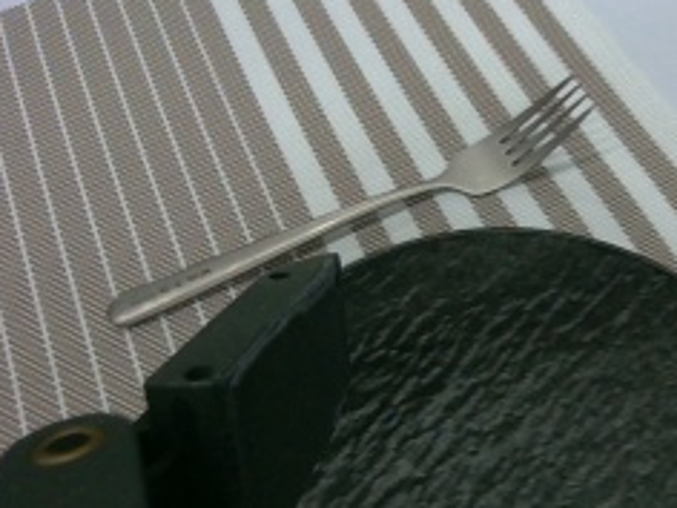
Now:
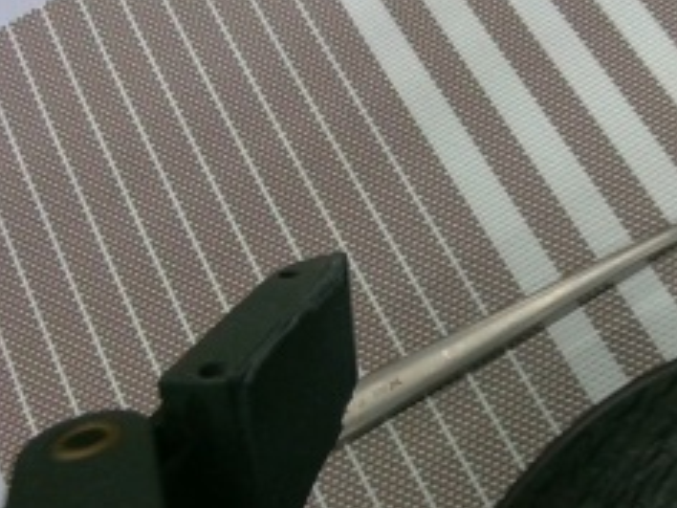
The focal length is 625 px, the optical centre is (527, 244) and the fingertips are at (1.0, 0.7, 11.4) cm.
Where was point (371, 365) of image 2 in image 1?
[195, 259]
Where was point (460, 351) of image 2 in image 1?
[260, 254]
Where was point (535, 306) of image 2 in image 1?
[320, 227]
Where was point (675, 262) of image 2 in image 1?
[425, 207]
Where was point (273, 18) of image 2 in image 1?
[171, 32]
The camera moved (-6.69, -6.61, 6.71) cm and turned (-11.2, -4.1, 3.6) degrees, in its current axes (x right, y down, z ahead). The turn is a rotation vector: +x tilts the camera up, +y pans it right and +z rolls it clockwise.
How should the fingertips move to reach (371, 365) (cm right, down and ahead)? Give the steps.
In image 1: (195, 259)
Lens distortion: small
Without the rotation = (195, 259) rotated by (11.2, 4.1, -3.6) degrees = (245, 157)
Parallax in y = 157 - 365 = -208 px
Pixels from centre = 157 - 244 = -87 px
Depth = (focal length · move down - pixels from centre · move ahead) / parallax = (625 · (-6.61) - (-87) · 6.71) / (-208) = (-4131.25 - (-583.77)) / (-208) = -3547.48 / (-208) = 17.1 cm
Right of the camera = (x - centre x) · depth / focal length = (371 - 527) · 17.1 / 625 = -4.3 cm
Down from the camera = (y - centre y) · depth / focal length = (365 - 244) · 17.1 / 625 = 3.3 cm
From the fingertips = (right, down, depth) - fingertips = (-4.3, 3.3, 17.1) - (1.0, 0.7, 11.4) = (-5.3, 2.6, 5.7) cm
Would the fingertips close on that exact spot? no
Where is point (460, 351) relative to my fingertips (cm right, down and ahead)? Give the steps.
In image 1: (260, 254)
Lens distortion: small
Without the rotation = (260, 254) rotated by (11.2, 4.1, -3.6) degrees = (306, 147)
Parallax in y = 147 - 351 = -204 px
Pixels from centre = 147 - 244 = -97 px
Depth = (focal length · move down - pixels from centre · move ahead) / parallax = (625 · (-6.61) - (-97) · 6.71) / (-204) = (-4131.25 - (-650.87)) / (-204) = -3480.38 / (-204) = 17.1 cm
Right of the camera = (x - centre x) · depth / focal length = (460 - 527) · 17.1 / 625 = -1.8 cm
Down from the camera = (y - centre y) · depth / focal length = (351 - 244) · 17.1 / 625 = 2.9 cm
From the fingertips = (right, down, depth) - fingertips = (-1.8, 2.9, 17.1) - (1.0, 0.7, 11.4) = (-2.8, 2.2, 5.7) cm
Would the fingertips close on that exact spot? no
